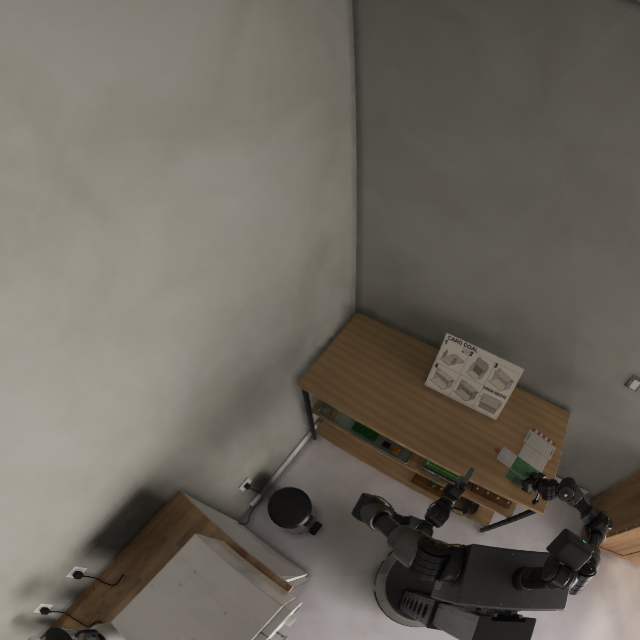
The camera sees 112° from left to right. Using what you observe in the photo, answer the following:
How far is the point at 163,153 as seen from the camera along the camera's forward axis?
2.038 feet

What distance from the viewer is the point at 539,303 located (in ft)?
3.89

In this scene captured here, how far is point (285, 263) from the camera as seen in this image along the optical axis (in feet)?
3.97

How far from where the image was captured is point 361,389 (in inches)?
63.22

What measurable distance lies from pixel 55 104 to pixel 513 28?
1.21m

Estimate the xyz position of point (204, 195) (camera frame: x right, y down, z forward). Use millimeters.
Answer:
(-302, -326, 777)

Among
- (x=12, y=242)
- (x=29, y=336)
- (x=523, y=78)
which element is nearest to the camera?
(x=12, y=242)

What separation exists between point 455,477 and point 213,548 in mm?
1287

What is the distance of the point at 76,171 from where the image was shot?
1.547 feet

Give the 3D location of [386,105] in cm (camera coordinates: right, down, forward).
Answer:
(25.6, -82.5, 105.2)

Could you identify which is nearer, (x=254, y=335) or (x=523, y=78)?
(x=523, y=78)

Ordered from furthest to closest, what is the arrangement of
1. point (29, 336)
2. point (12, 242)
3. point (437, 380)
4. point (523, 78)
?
1. point (437, 380)
2. point (523, 78)
3. point (29, 336)
4. point (12, 242)

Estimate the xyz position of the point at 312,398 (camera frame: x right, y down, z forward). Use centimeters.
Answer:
(-4.7, 49.4, 201.7)

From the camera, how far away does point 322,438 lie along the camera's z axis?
7.371 ft

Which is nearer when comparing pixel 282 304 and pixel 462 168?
pixel 462 168

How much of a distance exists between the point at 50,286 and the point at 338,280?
1309 mm

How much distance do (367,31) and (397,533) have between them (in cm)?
169.6

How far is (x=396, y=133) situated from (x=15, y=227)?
1.25 meters

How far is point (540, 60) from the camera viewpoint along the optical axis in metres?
0.61

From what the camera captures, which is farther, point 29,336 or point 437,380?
point 437,380

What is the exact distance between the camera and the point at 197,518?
43.07 inches

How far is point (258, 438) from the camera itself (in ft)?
5.29

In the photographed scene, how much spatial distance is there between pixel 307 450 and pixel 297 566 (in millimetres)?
830
